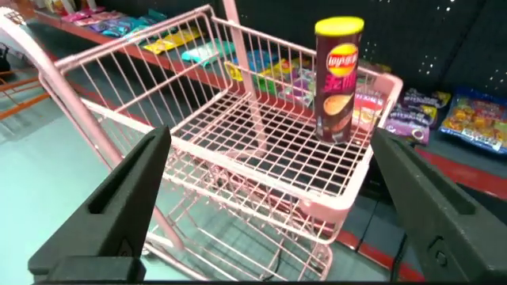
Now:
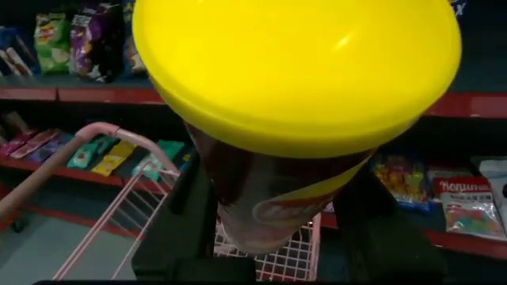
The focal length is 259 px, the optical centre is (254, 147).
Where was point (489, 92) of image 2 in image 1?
out of view
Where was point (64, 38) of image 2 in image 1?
out of view
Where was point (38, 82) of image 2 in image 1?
out of view
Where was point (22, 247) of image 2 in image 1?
[61, 121]
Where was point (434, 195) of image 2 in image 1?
out of view
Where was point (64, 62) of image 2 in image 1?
out of view
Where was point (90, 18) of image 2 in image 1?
out of view
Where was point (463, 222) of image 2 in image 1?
out of view
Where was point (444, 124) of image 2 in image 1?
out of view
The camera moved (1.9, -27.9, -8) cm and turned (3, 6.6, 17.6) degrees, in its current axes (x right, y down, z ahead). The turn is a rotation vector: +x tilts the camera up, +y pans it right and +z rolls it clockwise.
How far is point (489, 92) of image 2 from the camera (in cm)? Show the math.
Match in image 1: out of view, so can't triangulate
Depth by eye ≈ 41.7 cm
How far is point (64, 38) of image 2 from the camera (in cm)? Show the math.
Match in image 1: out of view, so can't triangulate
Depth by eye ≈ 85.8 cm
